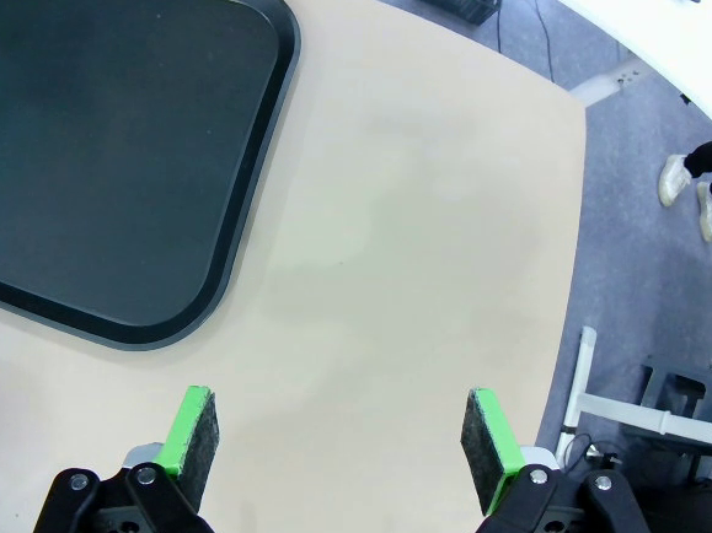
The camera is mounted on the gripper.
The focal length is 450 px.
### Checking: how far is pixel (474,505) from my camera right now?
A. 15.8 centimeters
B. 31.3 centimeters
B. 31.3 centimeters

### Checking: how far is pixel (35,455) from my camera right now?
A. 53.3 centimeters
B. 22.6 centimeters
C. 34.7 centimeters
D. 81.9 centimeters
B. 22.6 centimeters

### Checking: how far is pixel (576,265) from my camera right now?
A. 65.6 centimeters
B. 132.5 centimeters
B. 132.5 centimeters

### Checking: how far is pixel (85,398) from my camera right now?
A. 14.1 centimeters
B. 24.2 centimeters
B. 24.2 centimeters

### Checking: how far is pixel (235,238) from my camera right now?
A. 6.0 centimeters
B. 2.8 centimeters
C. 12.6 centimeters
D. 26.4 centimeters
D. 26.4 centimeters

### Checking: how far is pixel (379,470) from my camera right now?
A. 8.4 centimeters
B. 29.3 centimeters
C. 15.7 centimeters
B. 29.3 centimeters

